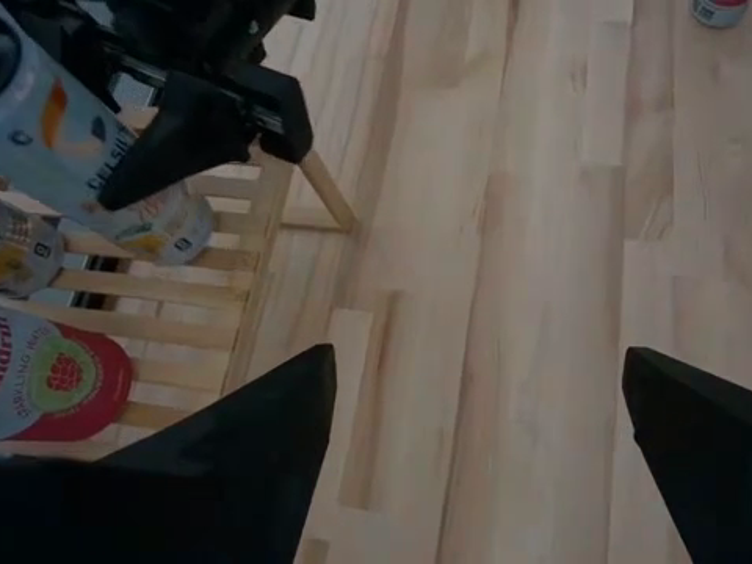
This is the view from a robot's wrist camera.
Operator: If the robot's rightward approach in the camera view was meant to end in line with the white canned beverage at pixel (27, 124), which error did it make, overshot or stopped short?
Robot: overshot
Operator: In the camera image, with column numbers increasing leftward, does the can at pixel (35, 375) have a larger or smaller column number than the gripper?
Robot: larger
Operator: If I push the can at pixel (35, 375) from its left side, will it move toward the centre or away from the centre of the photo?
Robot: toward the centre
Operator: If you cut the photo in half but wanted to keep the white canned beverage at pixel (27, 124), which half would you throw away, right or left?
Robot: right
